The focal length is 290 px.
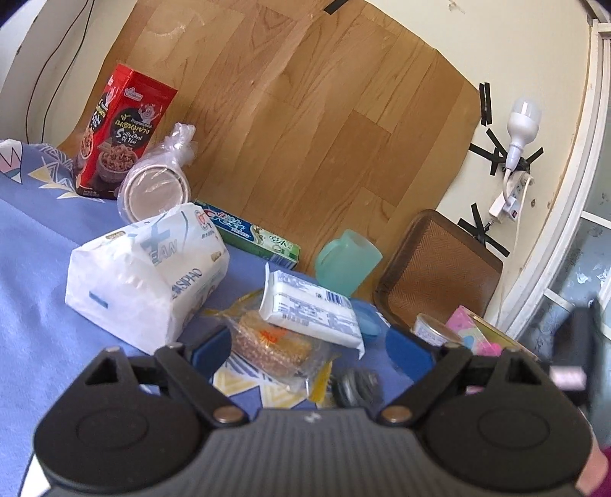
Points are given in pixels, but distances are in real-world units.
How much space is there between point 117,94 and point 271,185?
11.94 inches

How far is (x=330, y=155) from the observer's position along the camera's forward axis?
0.48m

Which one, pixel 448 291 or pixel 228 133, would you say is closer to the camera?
pixel 228 133

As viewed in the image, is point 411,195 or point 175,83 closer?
point 175,83

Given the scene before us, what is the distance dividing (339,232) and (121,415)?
50.5 centimetres

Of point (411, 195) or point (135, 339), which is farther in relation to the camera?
point (411, 195)

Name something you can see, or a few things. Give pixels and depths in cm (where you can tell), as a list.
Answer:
- large white tissue pack (145, 275): 14.0 cm
- brown tray (438, 275): 56.9 cm
- blue cloth (38, 267)
- toothpaste box (251, 233): 44.3 cm
- can (435, 328): 35.6 cm
- pink box (474, 332): 40.5 cm

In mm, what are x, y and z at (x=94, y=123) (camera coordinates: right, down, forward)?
(-294, -187, 263)

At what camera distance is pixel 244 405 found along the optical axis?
0.16m

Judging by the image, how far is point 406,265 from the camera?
549 millimetres

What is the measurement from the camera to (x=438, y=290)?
1.898 feet

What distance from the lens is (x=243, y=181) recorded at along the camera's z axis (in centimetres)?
47.2

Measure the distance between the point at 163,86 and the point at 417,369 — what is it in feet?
1.34

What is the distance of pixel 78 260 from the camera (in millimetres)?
129

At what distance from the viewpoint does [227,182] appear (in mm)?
467

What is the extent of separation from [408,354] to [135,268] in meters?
0.15

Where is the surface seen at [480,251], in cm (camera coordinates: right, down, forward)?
(39.8, -2.4, 58.6)

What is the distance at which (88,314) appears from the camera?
0.14 metres
